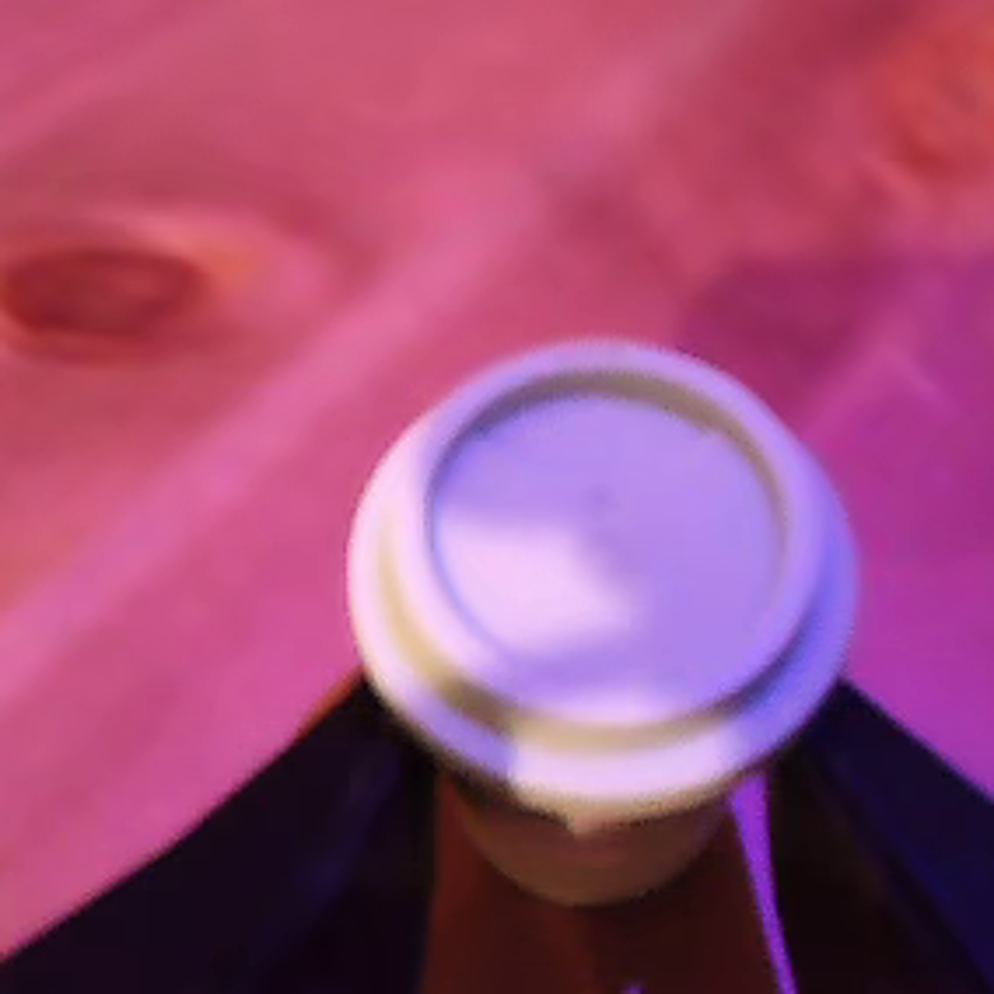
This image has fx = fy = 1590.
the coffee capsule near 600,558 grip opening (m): 0.033
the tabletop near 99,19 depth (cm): 19.9
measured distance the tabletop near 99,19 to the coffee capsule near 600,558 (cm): 11.9
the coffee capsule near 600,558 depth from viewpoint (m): 0.110
